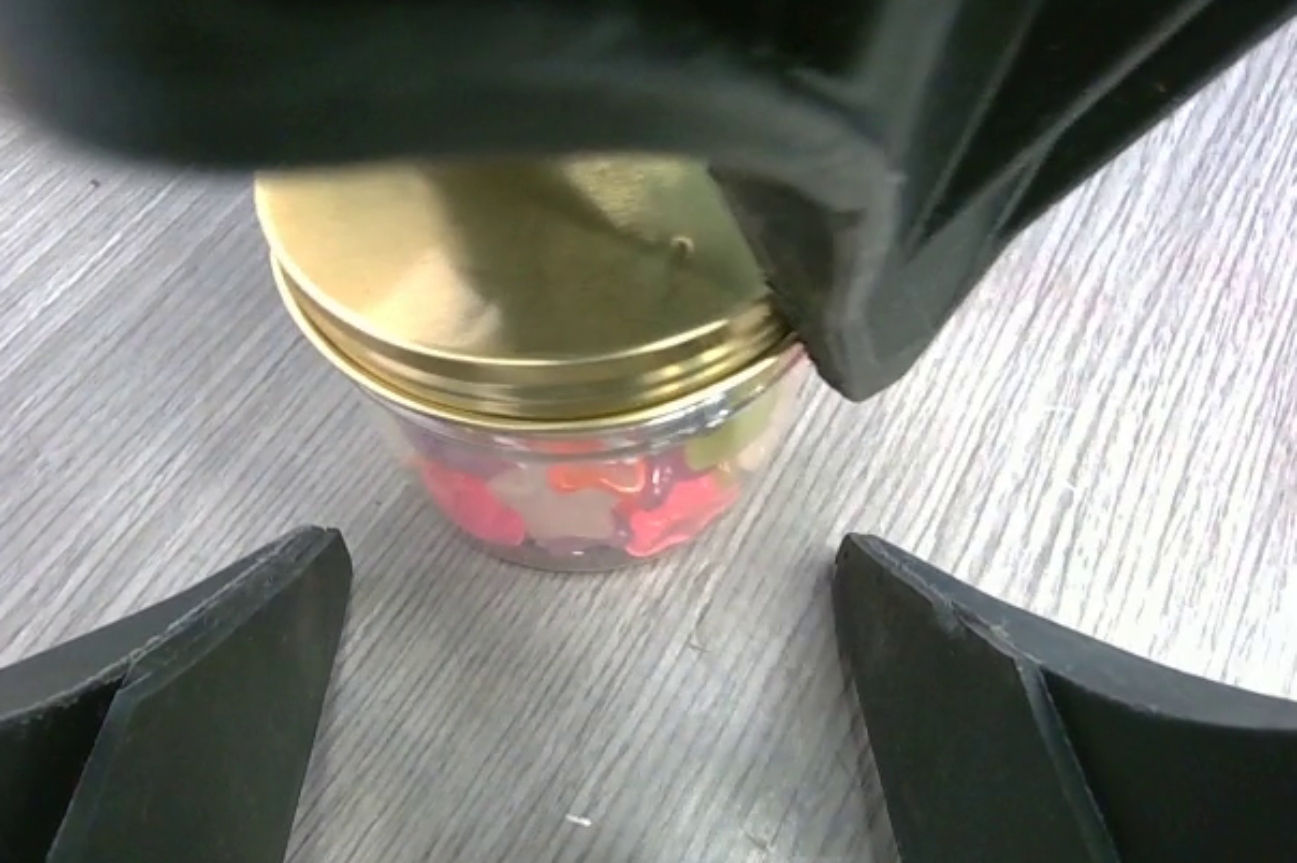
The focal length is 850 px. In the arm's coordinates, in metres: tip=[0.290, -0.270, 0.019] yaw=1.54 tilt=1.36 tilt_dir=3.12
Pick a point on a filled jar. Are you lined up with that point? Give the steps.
Filled jar: pixel (591, 488)
Going straight down, the gripper lands at: (592, 543)
Gap right in the image ≈ 0.001 m
Gap up in the image ≈ -0.004 m
Image right, in the arm's axes = (cos(yaw), sin(yaw)) = (cos(1.54), sin(1.54)) = (0.031, 1.000)
Image up, in the arm's axes = (-sin(yaw), cos(yaw)) = (-1.000, 0.031)
Move = gap right × image right + gap up × image up = 0.001 × (0.031, 1.000) + (-0.004) × (-1.000, 0.031) = (0.004, 0.001) m
Target = tip + move = (0.290, -0.270) + (0.004, 0.001) = (0.294, -0.269) m
Distance to move = √(0.004² + 0.001²) = 0.004 m
Lined up (within 0.02 m)? 0.004 < 0.02, so yes
